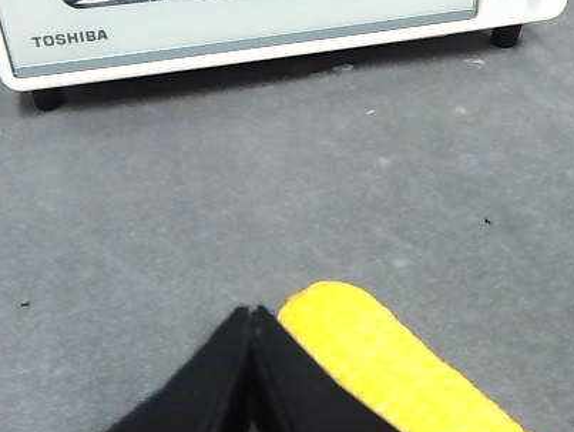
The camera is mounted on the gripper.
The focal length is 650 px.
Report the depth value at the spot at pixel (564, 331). 271 millimeters from the camera.
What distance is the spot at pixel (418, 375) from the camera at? About 193 millimeters from the camera.
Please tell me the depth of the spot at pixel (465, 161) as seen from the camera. 361 millimeters from the camera.
